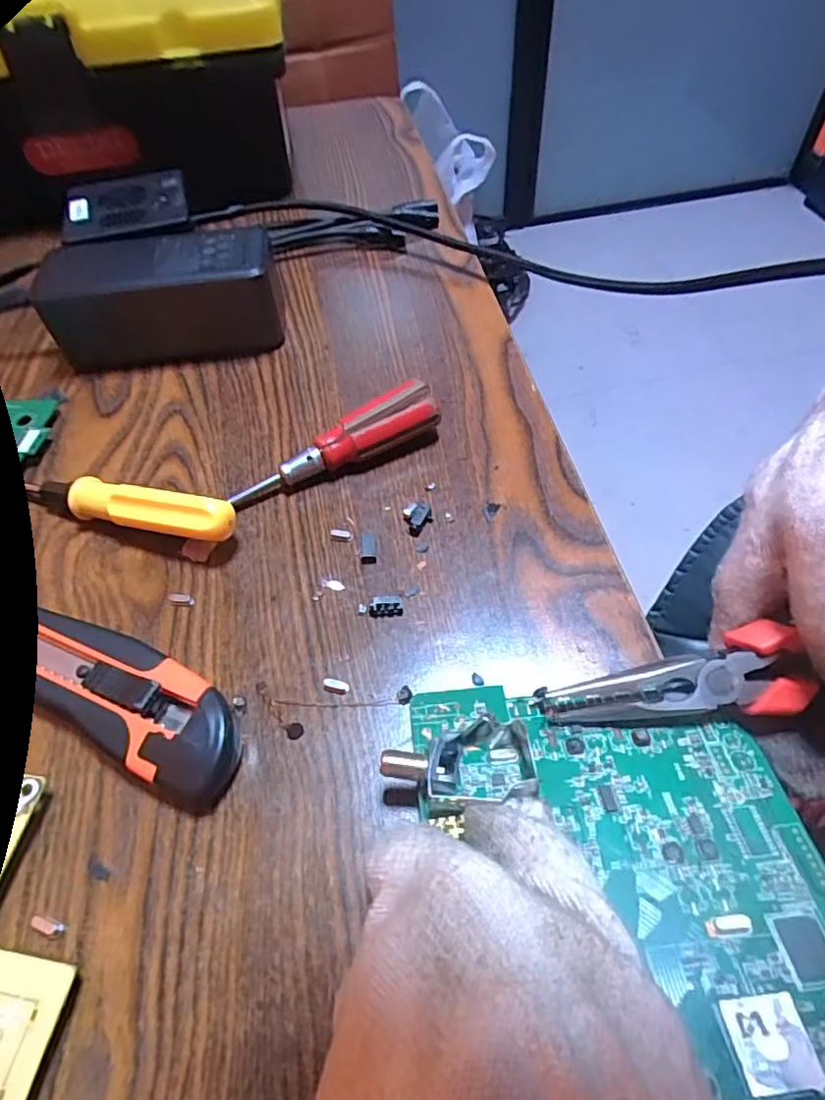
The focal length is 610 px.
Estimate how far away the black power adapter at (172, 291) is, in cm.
36.3
